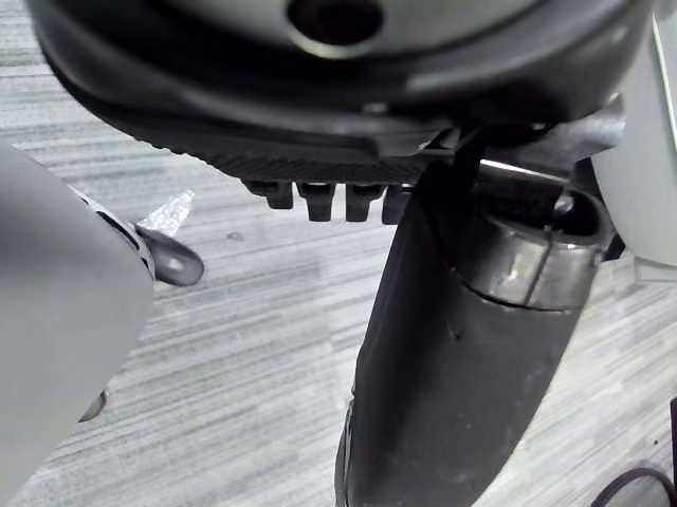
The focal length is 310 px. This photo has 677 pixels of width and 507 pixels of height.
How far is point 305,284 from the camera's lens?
63.2 centimetres

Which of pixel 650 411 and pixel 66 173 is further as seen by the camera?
pixel 650 411

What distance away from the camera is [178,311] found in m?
0.55

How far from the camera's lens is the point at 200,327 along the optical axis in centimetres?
56.4

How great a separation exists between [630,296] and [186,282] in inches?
53.66

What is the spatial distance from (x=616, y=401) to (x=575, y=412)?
221mm

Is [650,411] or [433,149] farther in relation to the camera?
[650,411]

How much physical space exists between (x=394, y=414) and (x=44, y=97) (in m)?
0.70

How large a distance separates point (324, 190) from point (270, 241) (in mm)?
506

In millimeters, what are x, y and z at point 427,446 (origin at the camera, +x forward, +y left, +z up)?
(64, -15, -35)

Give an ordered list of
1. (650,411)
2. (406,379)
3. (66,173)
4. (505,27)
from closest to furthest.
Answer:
(505,27)
(406,379)
(66,173)
(650,411)

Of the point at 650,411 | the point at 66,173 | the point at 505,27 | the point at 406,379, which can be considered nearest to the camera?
the point at 505,27

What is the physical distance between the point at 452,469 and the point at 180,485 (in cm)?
69.5

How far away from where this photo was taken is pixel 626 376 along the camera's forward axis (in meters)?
1.10

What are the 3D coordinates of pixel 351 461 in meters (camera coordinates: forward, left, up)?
(0.082, 0.000, -0.049)

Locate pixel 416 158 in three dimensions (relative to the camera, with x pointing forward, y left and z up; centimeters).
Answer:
(7.2, -1.4, 2.5)

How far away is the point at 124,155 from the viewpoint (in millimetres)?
513

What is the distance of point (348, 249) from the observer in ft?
2.18

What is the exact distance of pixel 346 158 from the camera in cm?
6.0

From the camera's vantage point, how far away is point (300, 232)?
0.62 m

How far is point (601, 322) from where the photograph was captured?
102.5 cm

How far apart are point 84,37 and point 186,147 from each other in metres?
0.02

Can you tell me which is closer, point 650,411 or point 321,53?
point 321,53
